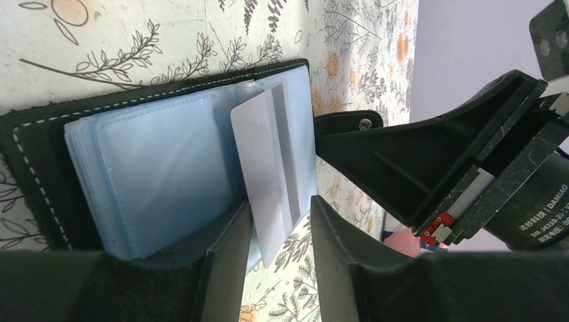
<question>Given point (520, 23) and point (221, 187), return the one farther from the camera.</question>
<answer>Point (520, 23).</answer>
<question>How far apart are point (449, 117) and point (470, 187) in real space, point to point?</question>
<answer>40 mm.</answer>
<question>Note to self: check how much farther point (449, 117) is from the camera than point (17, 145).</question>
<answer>90 mm.</answer>
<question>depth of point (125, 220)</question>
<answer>88 mm.</answer>
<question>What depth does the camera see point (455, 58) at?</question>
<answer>507 mm.</answer>
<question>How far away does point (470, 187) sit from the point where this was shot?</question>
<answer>149 mm.</answer>
